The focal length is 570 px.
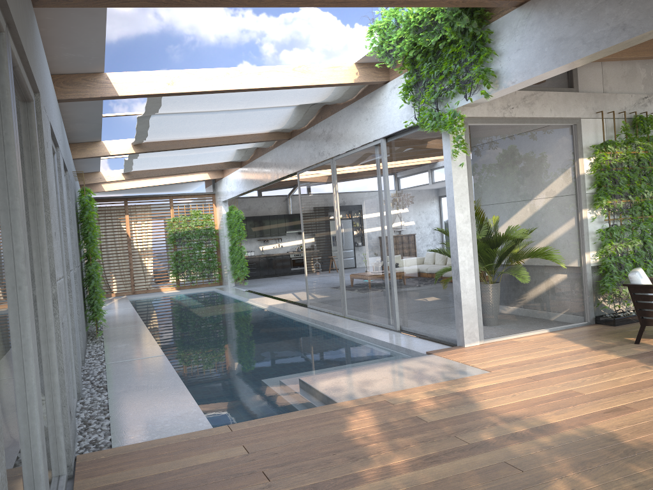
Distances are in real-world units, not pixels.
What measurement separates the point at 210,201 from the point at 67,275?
13643mm

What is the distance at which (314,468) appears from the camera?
3.46m

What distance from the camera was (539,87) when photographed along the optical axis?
275 inches

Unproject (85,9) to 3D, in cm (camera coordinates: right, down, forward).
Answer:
(-196, -191, 459)

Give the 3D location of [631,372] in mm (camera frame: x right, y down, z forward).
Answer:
(2682, 1124, 4970)

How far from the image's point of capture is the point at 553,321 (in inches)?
279

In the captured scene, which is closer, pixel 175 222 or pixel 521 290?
pixel 521 290

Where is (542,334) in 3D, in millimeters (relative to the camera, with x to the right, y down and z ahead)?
(2633, 1090, 6878)

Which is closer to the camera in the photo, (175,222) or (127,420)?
(127,420)

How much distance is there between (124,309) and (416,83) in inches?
382

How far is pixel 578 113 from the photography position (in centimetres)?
720

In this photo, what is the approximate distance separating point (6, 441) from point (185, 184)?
56.7ft

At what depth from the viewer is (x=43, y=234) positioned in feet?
11.7

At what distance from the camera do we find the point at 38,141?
363 cm

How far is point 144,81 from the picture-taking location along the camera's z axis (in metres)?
6.45

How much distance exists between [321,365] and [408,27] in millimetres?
3866

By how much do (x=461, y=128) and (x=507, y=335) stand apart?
2.60m

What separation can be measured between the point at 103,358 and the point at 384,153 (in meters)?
4.73

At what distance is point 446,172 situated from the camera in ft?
21.6

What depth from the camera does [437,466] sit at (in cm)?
335

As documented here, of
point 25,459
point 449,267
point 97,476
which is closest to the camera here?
point 25,459

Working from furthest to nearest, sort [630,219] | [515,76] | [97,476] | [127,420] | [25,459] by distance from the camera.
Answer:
1. [630,219]
2. [515,76]
3. [127,420]
4. [97,476]
5. [25,459]

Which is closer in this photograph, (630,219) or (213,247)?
(630,219)
